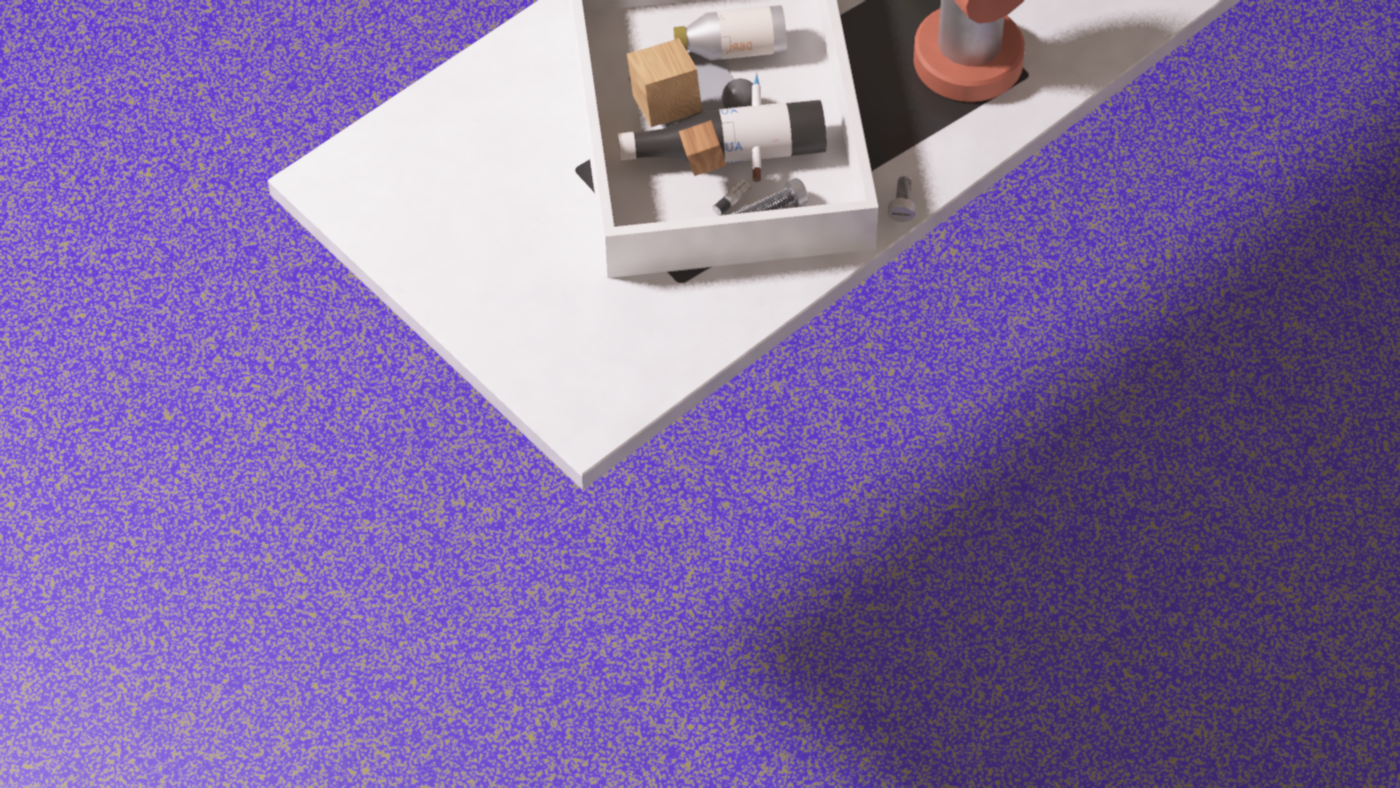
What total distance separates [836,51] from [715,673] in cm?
97.2

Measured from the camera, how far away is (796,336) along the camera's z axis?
15.148 ft

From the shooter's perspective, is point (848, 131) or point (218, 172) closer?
point (848, 131)

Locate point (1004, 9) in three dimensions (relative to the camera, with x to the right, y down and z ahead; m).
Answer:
(0.339, -0.429, 3.654)

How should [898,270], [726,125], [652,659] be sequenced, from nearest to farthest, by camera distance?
[726,125] < [652,659] < [898,270]

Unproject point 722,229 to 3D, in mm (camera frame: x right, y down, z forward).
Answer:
(25, -179, 3572)

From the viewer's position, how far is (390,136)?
373.6 centimetres

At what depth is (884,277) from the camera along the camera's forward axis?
4.675m

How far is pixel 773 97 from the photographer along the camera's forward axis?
3760 millimetres

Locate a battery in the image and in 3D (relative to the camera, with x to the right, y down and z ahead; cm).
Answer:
(731, 197), at (3.5, -21.9, 366.0)

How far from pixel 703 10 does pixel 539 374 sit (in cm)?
54.9

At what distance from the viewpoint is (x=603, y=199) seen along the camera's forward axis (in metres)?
3.585

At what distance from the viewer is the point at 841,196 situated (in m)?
3.676

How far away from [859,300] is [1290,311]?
609 mm

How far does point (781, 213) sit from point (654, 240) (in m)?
0.141

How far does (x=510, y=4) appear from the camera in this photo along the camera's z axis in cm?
498.0

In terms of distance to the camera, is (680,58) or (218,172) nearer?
(680,58)

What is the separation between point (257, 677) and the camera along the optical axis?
4.308 meters
